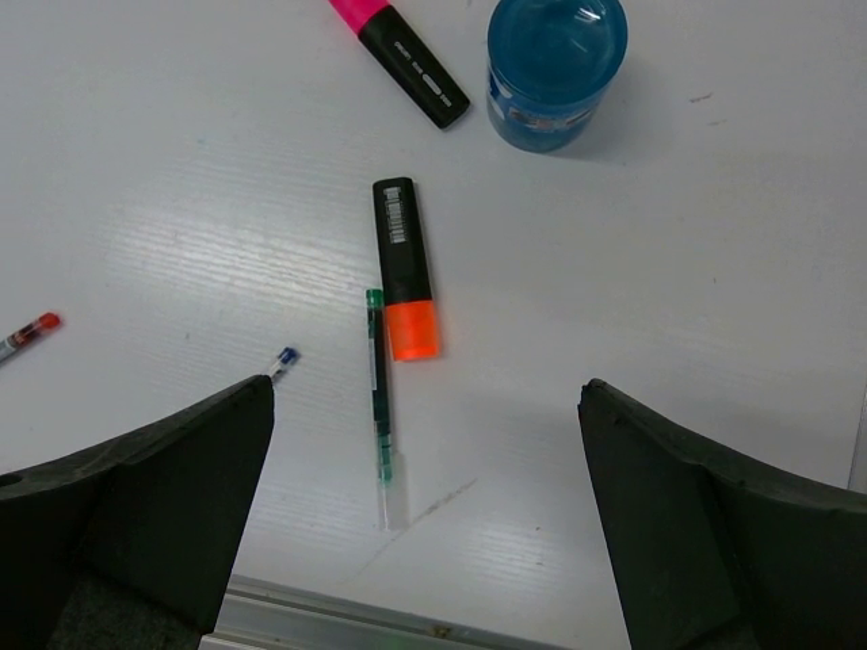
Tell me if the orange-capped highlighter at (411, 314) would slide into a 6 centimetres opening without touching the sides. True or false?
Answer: True.
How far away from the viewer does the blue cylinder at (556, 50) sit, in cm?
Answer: About 24.2 centimetres.
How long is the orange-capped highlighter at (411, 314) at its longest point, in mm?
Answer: Probably 104 millimetres.
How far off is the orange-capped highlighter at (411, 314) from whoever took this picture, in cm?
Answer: About 30.0 centimetres from the camera.
